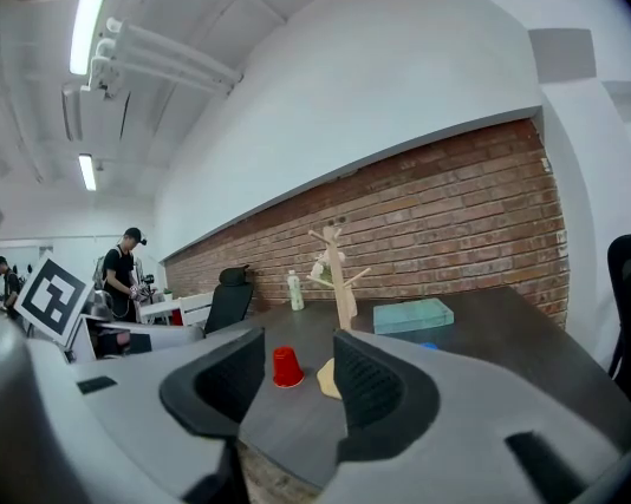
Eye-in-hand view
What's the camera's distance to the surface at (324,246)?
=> Approximately 40.8 in
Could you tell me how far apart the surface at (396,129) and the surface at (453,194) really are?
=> Approximately 14.6 in
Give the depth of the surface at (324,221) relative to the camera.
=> Approximately 40.3 in
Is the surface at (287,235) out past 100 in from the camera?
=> No
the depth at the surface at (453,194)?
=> Approximately 25.9 in
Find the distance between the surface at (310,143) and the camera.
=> Approximately 34.1 in
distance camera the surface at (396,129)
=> Approximately 24.9 in
